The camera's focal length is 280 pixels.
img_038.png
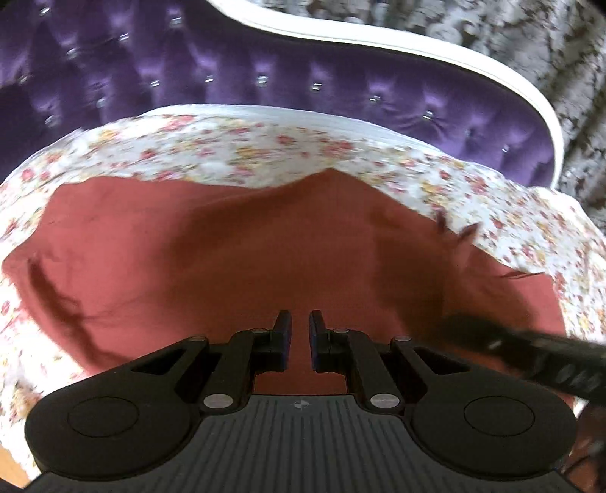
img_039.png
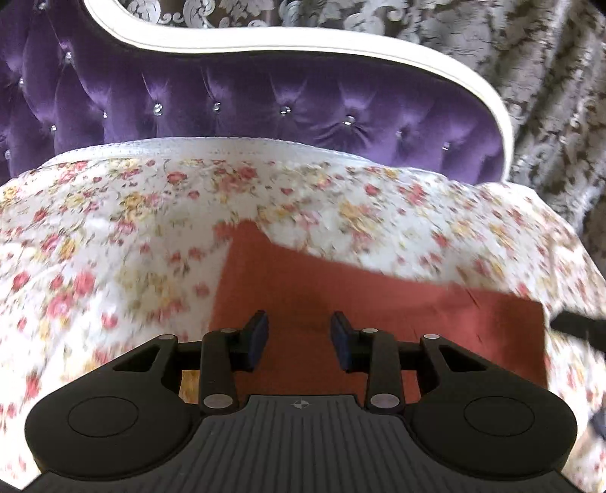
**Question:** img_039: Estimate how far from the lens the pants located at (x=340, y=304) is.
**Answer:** ~18.5 cm

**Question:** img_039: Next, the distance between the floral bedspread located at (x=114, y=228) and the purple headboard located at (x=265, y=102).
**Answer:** ~26.3 cm

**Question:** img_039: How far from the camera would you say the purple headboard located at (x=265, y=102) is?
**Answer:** ~35.9 cm

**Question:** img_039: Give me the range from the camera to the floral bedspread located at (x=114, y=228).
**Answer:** ~23.7 cm

